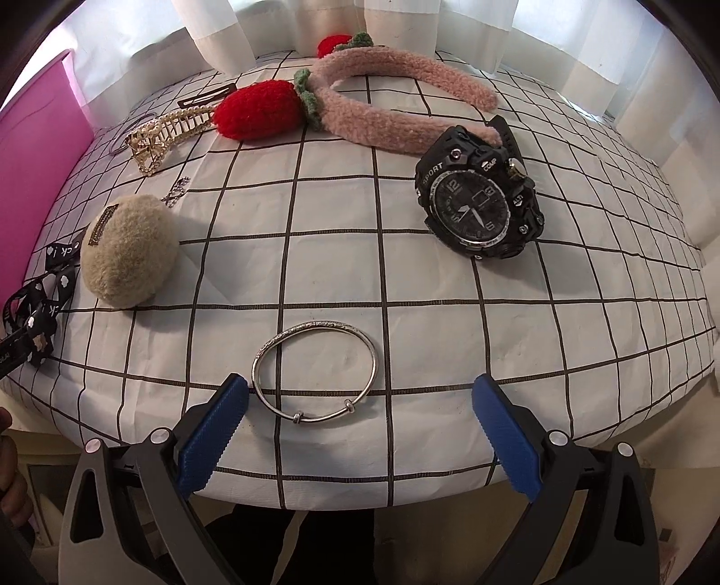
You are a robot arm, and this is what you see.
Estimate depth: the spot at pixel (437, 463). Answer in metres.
0.101 metres
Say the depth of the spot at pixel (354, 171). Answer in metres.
0.152 metres
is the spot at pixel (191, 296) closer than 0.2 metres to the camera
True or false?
true
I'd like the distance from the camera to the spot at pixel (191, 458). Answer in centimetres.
6.1 centimetres
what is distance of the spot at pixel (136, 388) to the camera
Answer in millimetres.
107 millimetres
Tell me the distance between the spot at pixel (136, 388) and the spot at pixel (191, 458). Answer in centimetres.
8.3 centimetres
